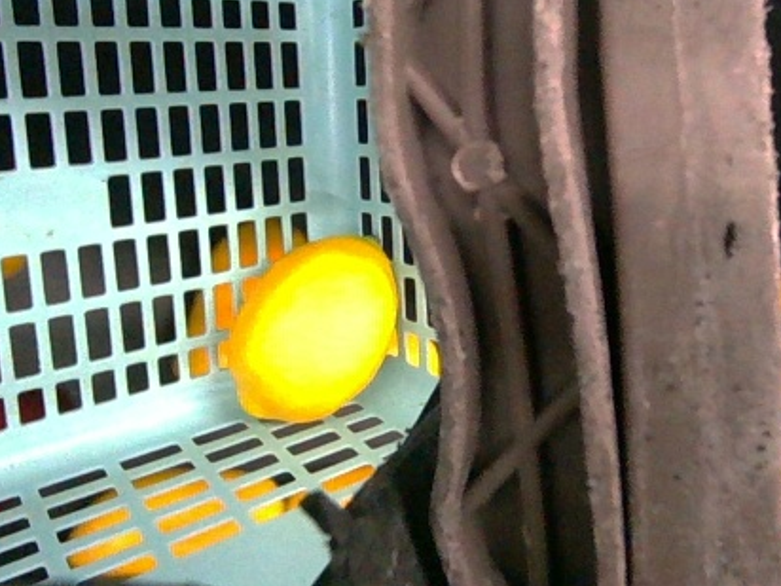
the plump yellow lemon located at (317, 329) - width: 0.082 m
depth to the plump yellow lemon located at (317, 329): 0.321 m
